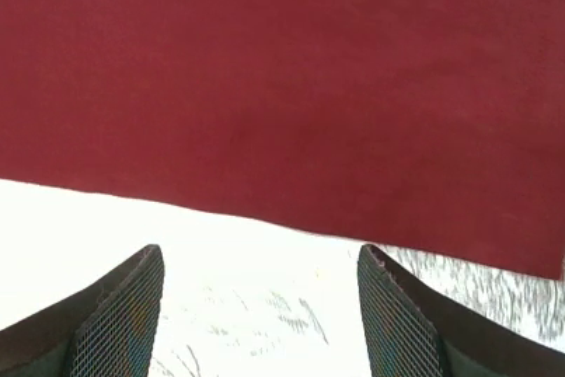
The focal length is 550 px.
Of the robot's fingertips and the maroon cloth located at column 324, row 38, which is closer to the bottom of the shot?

the robot's fingertips

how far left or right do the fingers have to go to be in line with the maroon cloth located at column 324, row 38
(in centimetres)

2.4 to the right

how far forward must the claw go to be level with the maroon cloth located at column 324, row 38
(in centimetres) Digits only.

10.0

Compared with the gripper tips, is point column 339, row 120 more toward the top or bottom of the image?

top

